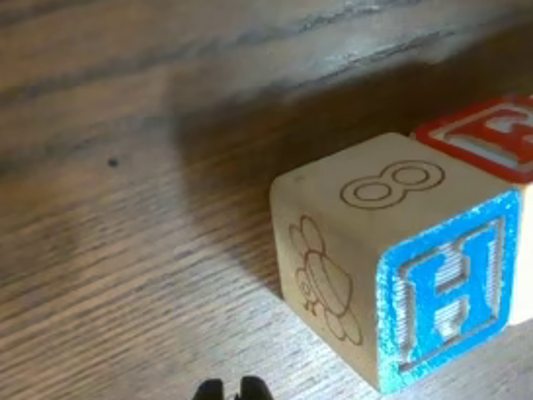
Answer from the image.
**Question:** gripper aperture needed for the bird cube located at [395, 217]? I need it in centimetres.
**Answer:** I'd estimate 4.4 centimetres.

**Question:** Along the viewing direction, how far away is the bird cube located at [395, 217]? I need it in centimetres.
**Answer:** Roughly 10.0 centimetres from the viewpoint.

